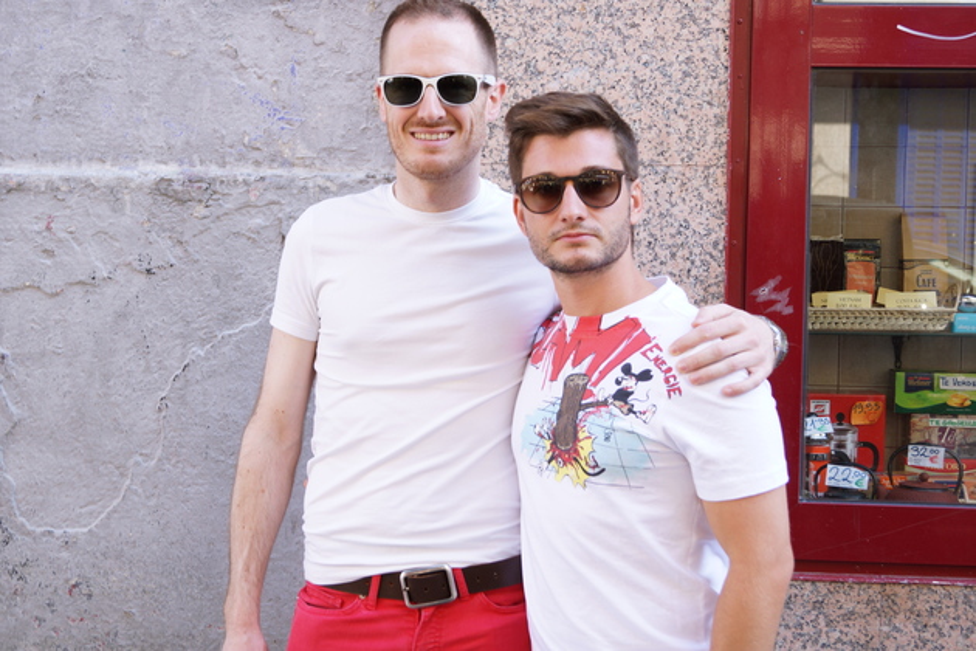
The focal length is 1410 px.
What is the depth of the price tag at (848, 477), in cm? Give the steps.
Endpoints: (825, 475), (870, 480)
Real size ≈ 7.5 cm
Size in pixels = sqrt((870 - 825)^2 + (480 - 475)^2) = 45 px
Distance from the camera = focal length * real size / size in pixels = 1410 * 7.5 / 45 = 235.0 cm
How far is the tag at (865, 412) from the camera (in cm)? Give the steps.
Endpoints: (850, 411), (883, 411)
Real size ≈ 5.9 cm
Size in pixels = 883 - 850 = 33 px
Distance from the camera = focal length * real size / size in pixels = 1410 * 5.9 / 33 = 252.1 cm
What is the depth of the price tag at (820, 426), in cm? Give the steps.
Endpoints: (804, 427), (833, 427)
Real size ≈ 5.1 cm
Size in pixels = 833 - 804 = 29 px
Distance from the camera = focal length * real size / size in pixels = 1410 * 5.1 / 29 = 248.0 cm
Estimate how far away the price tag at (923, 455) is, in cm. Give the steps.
Endpoints: (906, 455), (944, 458)
Real size ≈ 6.6 cm
Size in pixels = sqrt((944 - 906)^2 + (458 - 455)^2) = 38 px
Distance from the camera = focal length * real size / size in pixels = 1410 * 6.6 / 38 = 244.9 cm
